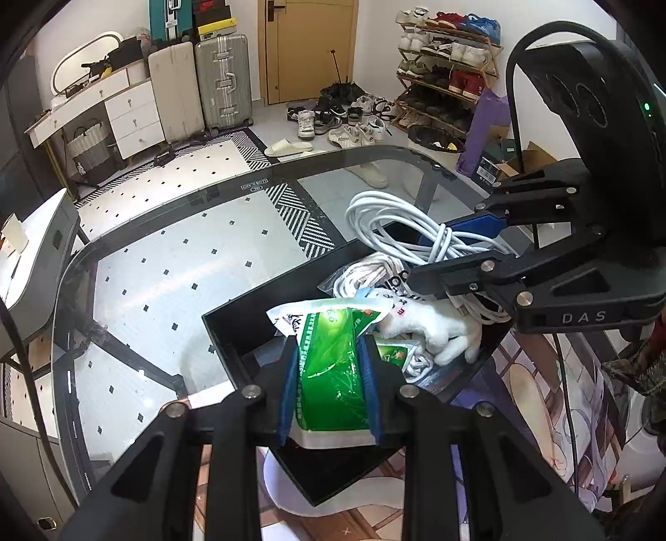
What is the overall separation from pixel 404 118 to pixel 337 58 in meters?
1.003

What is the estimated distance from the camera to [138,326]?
624mm

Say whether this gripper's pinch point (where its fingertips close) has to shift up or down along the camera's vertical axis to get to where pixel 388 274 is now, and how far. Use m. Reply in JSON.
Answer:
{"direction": "up", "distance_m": 0.036}

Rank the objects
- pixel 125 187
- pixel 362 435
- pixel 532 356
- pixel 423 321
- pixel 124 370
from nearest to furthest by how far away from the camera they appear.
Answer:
pixel 362 435 → pixel 423 321 → pixel 532 356 → pixel 124 370 → pixel 125 187

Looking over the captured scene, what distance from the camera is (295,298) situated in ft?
0.561

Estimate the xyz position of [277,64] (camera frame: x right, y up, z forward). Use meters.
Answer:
(-0.458, 1.799, 1.582)

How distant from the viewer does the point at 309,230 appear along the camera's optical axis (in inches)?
35.21

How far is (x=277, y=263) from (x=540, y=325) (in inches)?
30.50

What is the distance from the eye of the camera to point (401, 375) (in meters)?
0.089

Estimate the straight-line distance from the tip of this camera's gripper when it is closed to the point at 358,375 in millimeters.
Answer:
29

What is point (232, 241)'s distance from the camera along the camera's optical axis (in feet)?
2.780

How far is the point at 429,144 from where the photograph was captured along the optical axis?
32.43 inches

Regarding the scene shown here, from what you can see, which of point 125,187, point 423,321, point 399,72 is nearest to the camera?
point 423,321

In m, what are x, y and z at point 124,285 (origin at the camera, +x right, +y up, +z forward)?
(-0.754, -0.032, 0.706)

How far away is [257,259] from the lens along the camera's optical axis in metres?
0.807

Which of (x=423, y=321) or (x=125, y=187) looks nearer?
(x=423, y=321)

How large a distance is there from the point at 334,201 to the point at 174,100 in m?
1.297

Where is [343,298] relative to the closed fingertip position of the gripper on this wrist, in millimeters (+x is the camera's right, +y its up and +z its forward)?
(6, 23, 10)

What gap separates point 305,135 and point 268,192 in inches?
23.51

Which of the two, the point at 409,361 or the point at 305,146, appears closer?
the point at 409,361

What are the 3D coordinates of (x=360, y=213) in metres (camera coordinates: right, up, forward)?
(0.016, 0.036, 0.143)

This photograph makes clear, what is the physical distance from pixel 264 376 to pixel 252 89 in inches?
93.86

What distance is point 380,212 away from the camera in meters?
0.138

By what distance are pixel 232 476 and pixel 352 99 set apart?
91.39 inches

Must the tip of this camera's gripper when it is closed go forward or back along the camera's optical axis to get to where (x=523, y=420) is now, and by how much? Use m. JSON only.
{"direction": "forward", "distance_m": 0.026}

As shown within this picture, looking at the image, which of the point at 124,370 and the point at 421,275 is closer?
the point at 421,275

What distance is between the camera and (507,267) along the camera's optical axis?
0.094m
